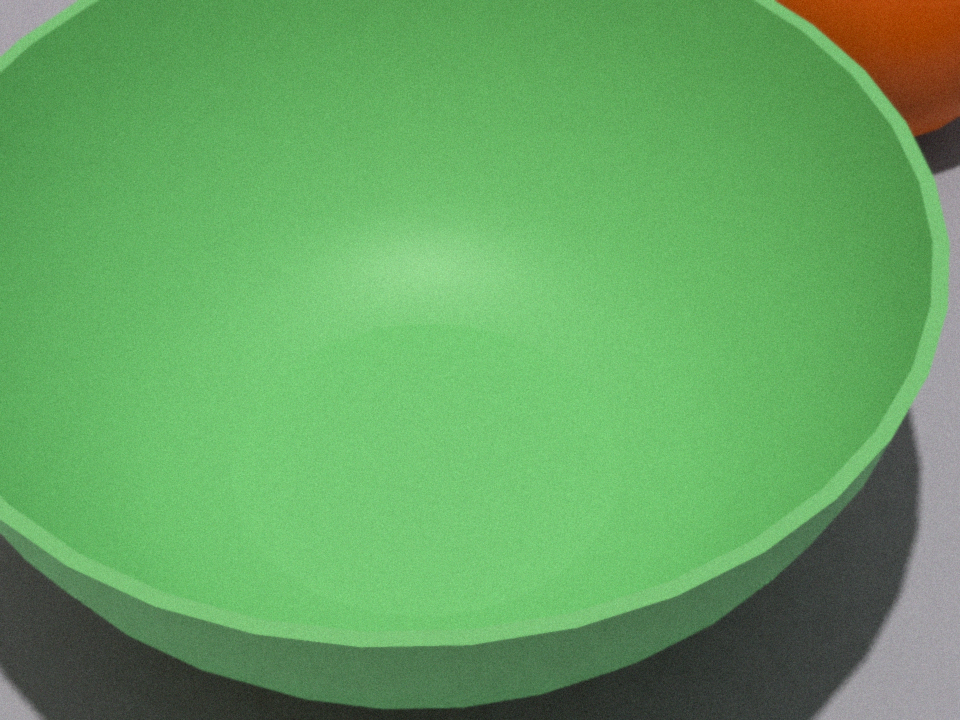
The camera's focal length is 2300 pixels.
By my estimate, the surface at <427, 390> is 48.1 centimeters from the camera.
In camera coordinates, the bowl at <446, 326> has a depth of 49.4 centimeters.
The distance between the camera and the surface at <652, 414> comes out to 47.2 centimeters.
The distance between the lens and the surface at <659, 478> is 46.0 centimeters.
The camera depth at the surface at <383, 13> is 49.4 centimeters.
The surface at <574, 217> appears at a camera distance of 49.6 centimeters.
The surface at <594, 587> appears at a camera distance of 44.1 centimeters.
The z-distance from the camera to the surface at <503, 214> is 50.0 centimeters.
